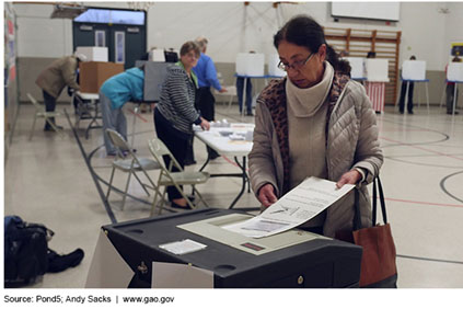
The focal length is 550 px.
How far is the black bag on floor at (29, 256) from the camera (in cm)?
300.6
